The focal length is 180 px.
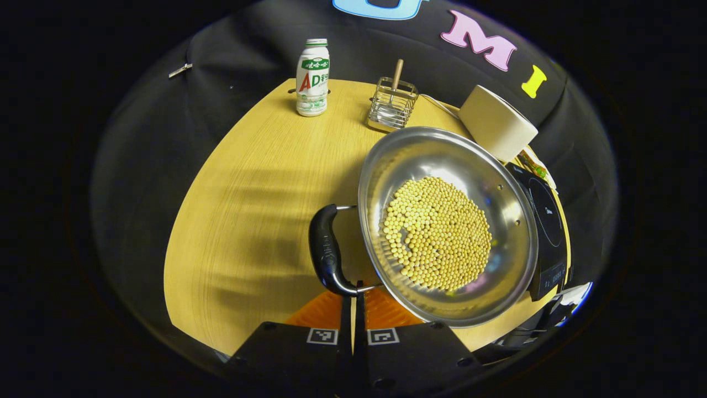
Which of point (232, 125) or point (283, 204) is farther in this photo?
point (232, 125)

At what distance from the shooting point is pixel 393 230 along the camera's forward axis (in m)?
0.210

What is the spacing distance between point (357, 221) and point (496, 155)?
40.8 cm

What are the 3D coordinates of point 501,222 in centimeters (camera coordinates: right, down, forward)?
(25.4, 3.9, 22.1)

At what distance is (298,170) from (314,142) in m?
0.071

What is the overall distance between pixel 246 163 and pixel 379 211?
210mm

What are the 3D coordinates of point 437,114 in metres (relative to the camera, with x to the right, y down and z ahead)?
(0.253, -0.300, 0.423)

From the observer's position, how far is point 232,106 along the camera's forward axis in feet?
1.553

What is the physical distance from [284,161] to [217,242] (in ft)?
0.526

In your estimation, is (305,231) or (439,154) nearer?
(305,231)

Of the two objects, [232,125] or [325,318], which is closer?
[325,318]

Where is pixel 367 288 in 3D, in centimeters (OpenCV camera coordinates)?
(1.1, 7.2, 11.7)

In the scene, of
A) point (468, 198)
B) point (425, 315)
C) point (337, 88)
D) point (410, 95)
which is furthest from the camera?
point (337, 88)

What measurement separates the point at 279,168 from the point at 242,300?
20.3 centimetres

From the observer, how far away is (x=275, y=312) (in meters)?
0.139

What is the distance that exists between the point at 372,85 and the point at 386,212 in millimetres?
514

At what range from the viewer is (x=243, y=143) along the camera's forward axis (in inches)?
9.71

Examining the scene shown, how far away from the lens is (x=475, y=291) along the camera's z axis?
0.539ft

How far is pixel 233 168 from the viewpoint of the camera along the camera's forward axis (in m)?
0.219

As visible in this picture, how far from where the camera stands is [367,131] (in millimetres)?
312

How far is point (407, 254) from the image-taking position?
0.644ft

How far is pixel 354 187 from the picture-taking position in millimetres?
238

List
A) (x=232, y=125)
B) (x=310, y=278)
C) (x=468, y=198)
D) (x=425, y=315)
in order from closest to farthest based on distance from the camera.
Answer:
(x=425, y=315) → (x=310, y=278) → (x=468, y=198) → (x=232, y=125)
